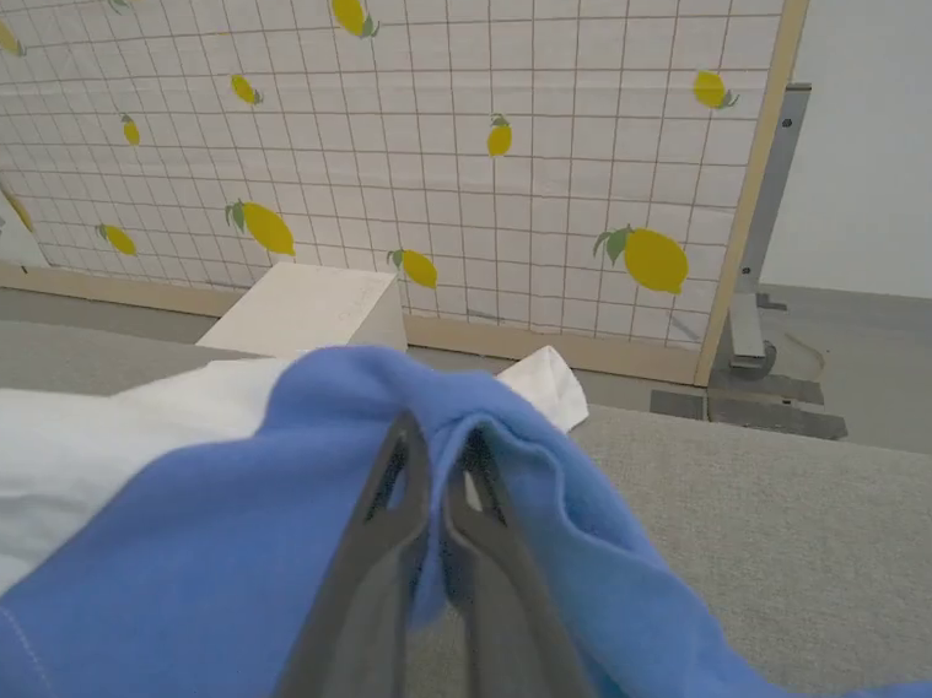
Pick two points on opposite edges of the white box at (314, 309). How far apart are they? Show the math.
Actual size ~ 26.3 cm
Opposite edges: (229, 309), (400, 309)
Size in pixels = 400 - 229 = 171 px
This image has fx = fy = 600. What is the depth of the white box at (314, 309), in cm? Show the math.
Distance = focal length * actual size / size in pixels = 600 * 26.3 / 171 = 92.3 cm
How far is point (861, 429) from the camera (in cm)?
77.5
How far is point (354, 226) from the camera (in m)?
0.907
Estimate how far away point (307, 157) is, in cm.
85.8
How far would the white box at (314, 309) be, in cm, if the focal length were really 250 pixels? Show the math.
Distance = focal length * actual size / size in pixels = 250 * 26.3 / 171 = 38.5 cm
